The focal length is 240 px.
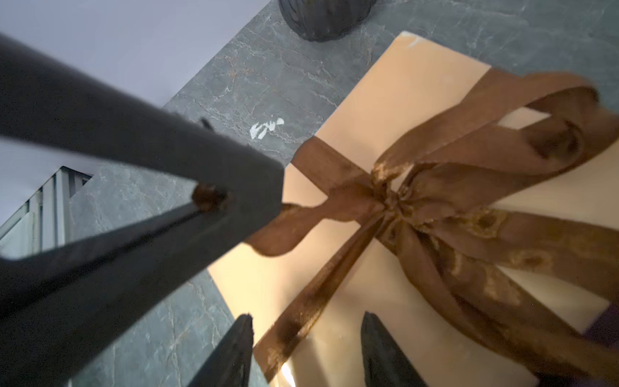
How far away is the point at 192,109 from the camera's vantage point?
29.9 centimetres

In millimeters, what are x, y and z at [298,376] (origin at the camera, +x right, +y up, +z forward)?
(-5, -70, 100)

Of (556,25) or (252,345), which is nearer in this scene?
(252,345)

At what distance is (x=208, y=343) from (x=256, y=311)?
0.361 ft

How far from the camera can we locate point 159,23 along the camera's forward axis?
11.95 inches

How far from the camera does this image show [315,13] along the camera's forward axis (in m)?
0.223

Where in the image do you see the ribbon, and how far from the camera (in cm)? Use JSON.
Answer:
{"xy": [294, 318], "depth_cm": 10.5}

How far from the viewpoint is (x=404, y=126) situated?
0.381ft

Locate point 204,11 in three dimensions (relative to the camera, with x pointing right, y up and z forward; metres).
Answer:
(-0.137, 0.221, 0.312)

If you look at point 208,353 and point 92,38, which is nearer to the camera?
point 208,353

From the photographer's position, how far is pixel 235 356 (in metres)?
0.074

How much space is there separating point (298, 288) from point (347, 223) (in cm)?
3.4

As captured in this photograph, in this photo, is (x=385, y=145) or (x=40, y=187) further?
(x=40, y=187)

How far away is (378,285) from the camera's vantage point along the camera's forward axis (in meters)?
0.098

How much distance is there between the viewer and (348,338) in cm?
9.6

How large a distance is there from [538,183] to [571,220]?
0.015 m

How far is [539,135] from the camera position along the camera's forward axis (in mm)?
96

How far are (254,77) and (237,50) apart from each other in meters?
0.062
